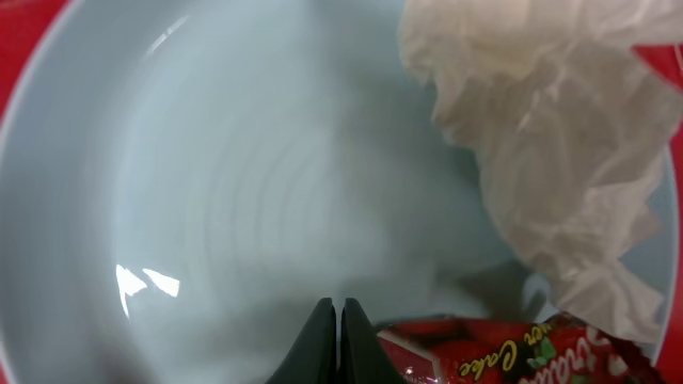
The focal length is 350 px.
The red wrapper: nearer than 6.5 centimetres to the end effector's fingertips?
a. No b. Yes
b.
